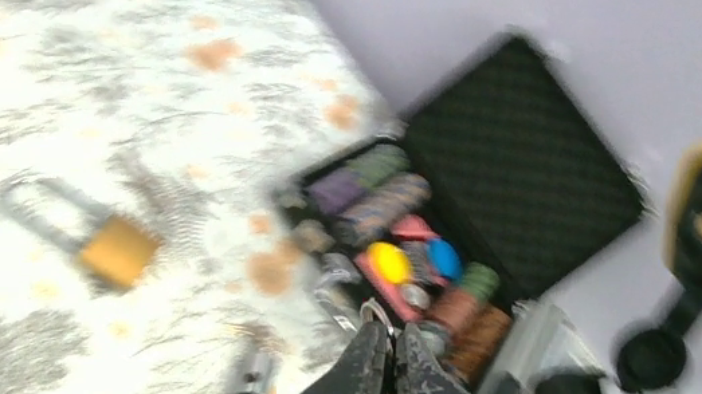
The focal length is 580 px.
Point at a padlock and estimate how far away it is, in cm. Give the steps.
Position in the image: (116, 253)
Edges: (11, 183), (144, 268)
Size in pixels = sqrt((144 - 11)^2 + (268 - 183)^2) = 158 px
Physical size ≈ 11.6 cm
Distance from the camera = focal length * physical size / size in pixels = 580 * 11.6 / 158 = 42.6 cm
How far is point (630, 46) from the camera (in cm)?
70.0
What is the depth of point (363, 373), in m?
0.104
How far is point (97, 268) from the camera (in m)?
0.434
